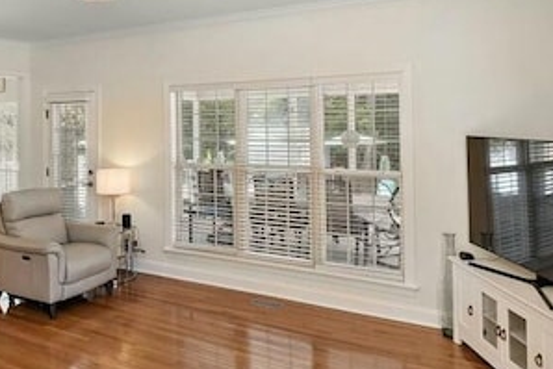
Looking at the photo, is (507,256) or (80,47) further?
(80,47)

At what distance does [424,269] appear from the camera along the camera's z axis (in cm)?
439

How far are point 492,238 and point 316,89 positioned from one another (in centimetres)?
173

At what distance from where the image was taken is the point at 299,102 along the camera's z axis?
4637mm

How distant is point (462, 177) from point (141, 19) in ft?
10.2

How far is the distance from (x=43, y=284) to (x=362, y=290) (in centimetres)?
259

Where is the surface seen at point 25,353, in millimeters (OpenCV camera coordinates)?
(-1728, 1141, 3552)

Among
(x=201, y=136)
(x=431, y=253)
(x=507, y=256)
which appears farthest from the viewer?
(x=201, y=136)

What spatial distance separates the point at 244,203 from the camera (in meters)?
5.00

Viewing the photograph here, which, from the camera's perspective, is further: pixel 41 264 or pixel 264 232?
pixel 264 232

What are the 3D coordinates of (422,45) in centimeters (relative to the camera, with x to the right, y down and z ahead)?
(111, -110, 417)

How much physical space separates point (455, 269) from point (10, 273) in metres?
3.47

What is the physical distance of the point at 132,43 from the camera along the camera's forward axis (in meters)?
5.29

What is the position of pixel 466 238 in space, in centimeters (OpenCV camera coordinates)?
(136, 36, 423)

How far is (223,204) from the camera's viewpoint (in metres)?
5.11

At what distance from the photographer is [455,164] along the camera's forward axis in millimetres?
4197

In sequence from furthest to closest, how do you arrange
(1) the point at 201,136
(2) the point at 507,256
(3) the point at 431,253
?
(1) the point at 201,136 > (3) the point at 431,253 > (2) the point at 507,256

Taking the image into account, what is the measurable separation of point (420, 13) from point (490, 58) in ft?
2.00

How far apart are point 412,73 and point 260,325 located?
2287 millimetres

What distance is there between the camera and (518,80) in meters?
3.95

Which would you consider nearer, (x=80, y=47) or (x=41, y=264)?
(x=41, y=264)

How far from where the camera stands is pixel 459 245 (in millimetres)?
4258

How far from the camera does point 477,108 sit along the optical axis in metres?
4.08
